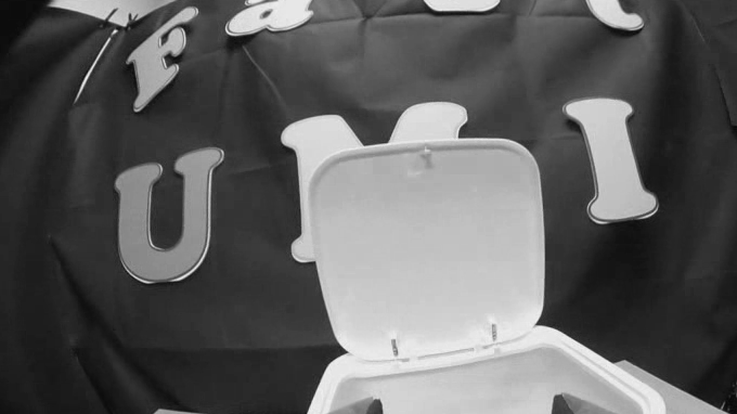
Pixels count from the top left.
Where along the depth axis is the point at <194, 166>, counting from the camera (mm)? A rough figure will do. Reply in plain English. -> Roughly 654 mm from the viewpoint.
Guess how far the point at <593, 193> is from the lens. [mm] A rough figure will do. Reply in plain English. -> Depth: 559 mm.
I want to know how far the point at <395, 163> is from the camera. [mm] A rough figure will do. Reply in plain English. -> About 261 mm from the camera.
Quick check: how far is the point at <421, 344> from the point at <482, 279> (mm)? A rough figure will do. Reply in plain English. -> It's about 79 mm.
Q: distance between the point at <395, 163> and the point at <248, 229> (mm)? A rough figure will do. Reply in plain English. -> The distance is about 443 mm.
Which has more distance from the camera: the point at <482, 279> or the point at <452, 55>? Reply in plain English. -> The point at <452, 55> is the farther one.
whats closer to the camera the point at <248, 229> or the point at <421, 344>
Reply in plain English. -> That's the point at <421, 344>.
